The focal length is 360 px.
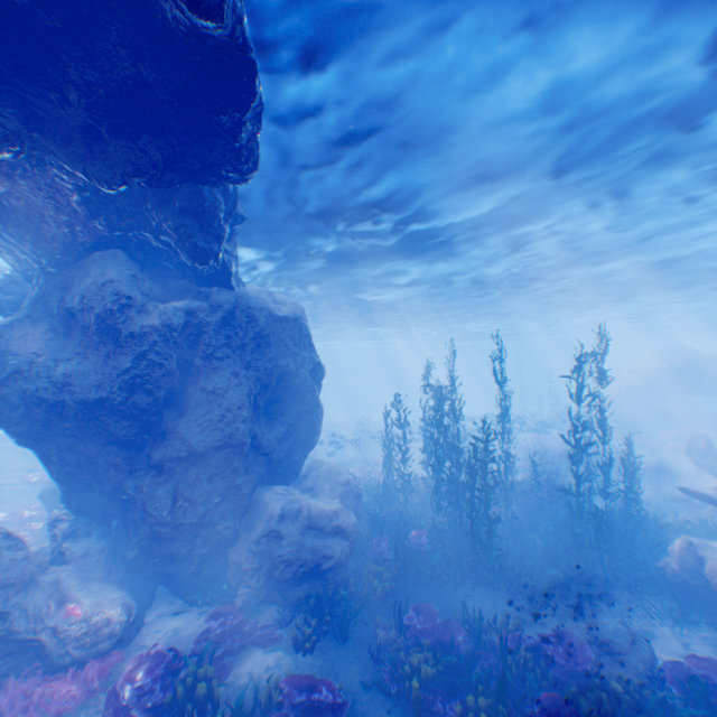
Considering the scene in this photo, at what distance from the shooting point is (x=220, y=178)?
25.1 ft

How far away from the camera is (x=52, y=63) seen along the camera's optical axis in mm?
5309

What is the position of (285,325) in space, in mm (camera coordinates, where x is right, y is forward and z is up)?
(-2597, 12688, 1170)

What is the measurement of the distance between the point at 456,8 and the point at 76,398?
38.8 ft

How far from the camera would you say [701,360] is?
102 feet

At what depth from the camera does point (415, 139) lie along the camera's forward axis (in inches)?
354

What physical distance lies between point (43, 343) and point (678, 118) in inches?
666

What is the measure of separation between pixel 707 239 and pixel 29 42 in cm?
2286

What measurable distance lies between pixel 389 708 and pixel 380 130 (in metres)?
12.7

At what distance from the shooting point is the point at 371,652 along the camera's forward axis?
8.66 meters

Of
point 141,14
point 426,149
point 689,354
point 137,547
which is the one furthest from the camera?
point 689,354

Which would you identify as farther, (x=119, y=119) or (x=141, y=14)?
(x=119, y=119)

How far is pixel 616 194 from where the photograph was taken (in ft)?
38.9

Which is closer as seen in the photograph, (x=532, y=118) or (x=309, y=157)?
(x=532, y=118)

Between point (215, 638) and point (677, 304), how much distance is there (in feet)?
126

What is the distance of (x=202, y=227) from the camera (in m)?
8.83

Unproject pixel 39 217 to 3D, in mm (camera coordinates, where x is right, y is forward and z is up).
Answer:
(-7369, 8289, 3251)

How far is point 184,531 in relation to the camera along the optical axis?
34.9 feet

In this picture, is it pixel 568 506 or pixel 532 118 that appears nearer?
pixel 532 118

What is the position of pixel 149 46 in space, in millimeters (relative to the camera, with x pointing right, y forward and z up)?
(-3203, 5496, 4783)

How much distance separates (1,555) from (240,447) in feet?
19.1

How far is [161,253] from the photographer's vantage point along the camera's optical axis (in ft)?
34.6

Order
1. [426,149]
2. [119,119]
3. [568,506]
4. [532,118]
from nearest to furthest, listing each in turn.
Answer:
[119,119], [532,118], [426,149], [568,506]
